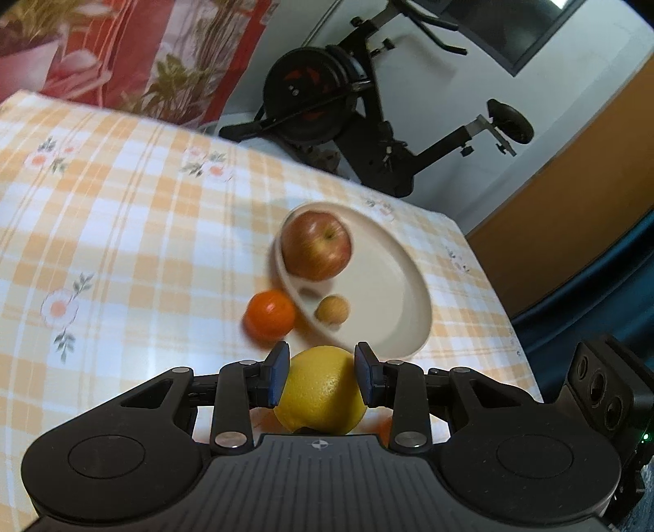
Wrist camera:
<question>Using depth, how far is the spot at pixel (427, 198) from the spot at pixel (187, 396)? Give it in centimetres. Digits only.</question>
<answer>152.0</answer>
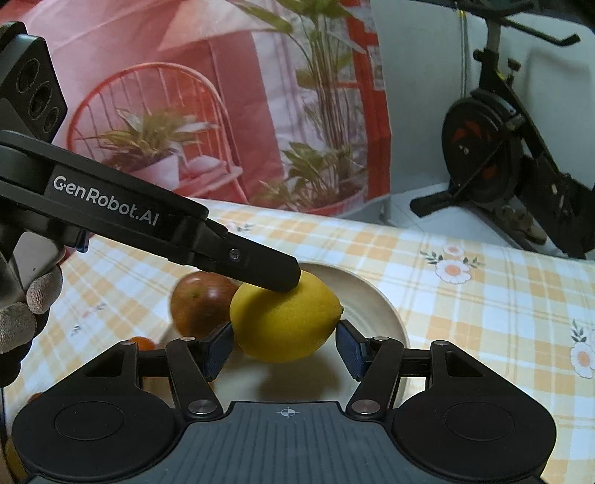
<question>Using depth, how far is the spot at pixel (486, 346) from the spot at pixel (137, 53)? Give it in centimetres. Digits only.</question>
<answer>77.0</answer>
